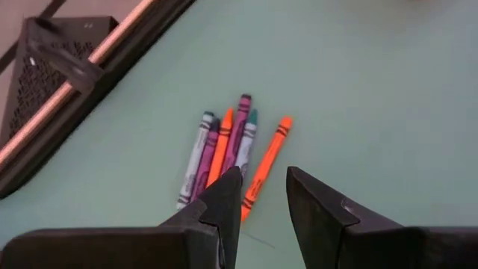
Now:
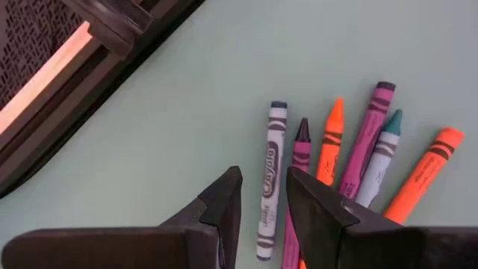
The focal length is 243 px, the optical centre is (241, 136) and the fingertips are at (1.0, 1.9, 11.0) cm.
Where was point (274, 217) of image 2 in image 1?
[189, 182]
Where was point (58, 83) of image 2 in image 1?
[50, 116]
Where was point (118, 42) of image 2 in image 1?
[85, 87]
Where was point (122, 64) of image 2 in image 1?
[89, 101]
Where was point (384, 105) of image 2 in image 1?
[244, 107]
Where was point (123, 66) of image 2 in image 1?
[93, 101]
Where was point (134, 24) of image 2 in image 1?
[94, 76]
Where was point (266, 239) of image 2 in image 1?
[184, 197]
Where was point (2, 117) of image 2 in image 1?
[10, 144]
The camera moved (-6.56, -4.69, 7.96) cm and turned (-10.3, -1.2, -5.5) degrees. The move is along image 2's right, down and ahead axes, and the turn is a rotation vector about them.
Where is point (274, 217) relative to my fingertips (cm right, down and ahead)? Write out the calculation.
Same point in image 1: (189, 182)
Lens distortion: small
Corrected for the turn = (189, 182) rotated by (10.3, 1.2, 5.5) degrees = (193, 133)
Shift in y = 133 - 217 = -84 px
Pixels from centre = 133 - 136 = -3 px
Depth = (focal length · move down - pixels from centre · move ahead) / shift = (243 · (-4.69) - (-3) · 7.96) / (-84) = (-1139.67 - (-23.88)) / (-84) = -1115.79 / (-84) = 13.3 cm
Right of the camera = (x - centre x) · depth / focal length = (274 - 241) · 13.3 / 243 = 1.8 cm
Down from the camera = (y - centre y) · depth / focal length = (217 - 136) · 13.3 / 243 = 4.4 cm
Offset = (right, down, depth) - fingertips = (1.8, 4.4, 13.3) - (1.0, 1.9, 11.0) = (0.8, 2.5, 2.3) cm
Would closing now pinch that exact spot? no
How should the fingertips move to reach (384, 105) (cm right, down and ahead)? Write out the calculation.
Same point in image 1: (244, 107)
Lens distortion: small
Corrected for the turn = (244, 107) rotated by (10.3, 1.2, 5.5) degrees = (254, 62)
Shift in x = 254 - 384 = -130 px
Pixels from centre = 254 - 241 = 13 px
Depth = (focal length · move right - pixels from centre · move ahead) / shift = (243 · (-6.56) - 13 · 7.96) / (-130) = (-1594.08 - 103.48) / (-130) = -1697.56 / (-130) = 13.1 cm
Right of the camera = (x - centre x) · depth / focal length = (384 - 241) · 13.1 / 243 = 7.7 cm
Down from the camera = (y - centre y) · depth / focal length = (105 - 136) · 13.1 / 243 = -1.7 cm
Offset = (right, down, depth) - fingertips = (7.7, -1.7, 13.1) - (1.0, 1.9, 11.0) = (6.7, -3.6, 2.1) cm
Would closing now pinch that exact spot? no
